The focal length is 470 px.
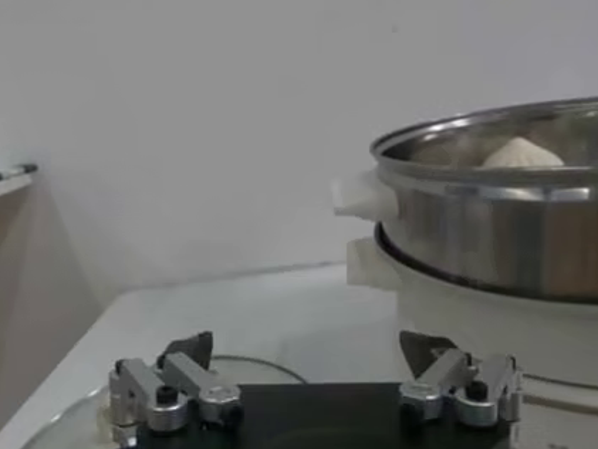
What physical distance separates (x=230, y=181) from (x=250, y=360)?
287 millimetres

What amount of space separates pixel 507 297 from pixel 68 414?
16.76 inches

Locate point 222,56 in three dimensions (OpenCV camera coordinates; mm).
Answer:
(-105, -229, 635)

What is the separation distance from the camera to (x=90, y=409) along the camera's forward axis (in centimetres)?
45.7

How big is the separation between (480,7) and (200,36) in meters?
0.369

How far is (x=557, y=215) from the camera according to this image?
0.773ft

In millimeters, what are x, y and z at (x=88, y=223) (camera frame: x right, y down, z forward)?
(-326, -1, 710)

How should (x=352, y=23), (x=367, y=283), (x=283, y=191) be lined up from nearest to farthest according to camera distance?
(x=367, y=283) → (x=352, y=23) → (x=283, y=191)

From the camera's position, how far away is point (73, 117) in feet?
2.173

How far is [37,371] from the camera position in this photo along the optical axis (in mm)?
793

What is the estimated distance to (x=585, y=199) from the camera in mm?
228

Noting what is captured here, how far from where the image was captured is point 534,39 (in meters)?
0.623

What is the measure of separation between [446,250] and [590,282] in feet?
0.245

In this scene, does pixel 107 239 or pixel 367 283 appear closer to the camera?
pixel 367 283

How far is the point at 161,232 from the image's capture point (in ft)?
2.342

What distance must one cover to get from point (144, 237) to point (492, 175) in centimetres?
58.2

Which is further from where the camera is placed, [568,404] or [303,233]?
[303,233]

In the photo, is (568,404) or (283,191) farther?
(283,191)

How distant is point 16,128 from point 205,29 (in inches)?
12.46

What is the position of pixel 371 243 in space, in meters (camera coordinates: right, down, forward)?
(0.057, 0.015, 0.375)

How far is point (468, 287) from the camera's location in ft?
0.903

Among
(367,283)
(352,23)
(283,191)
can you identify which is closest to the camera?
(367,283)

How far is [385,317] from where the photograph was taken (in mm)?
552
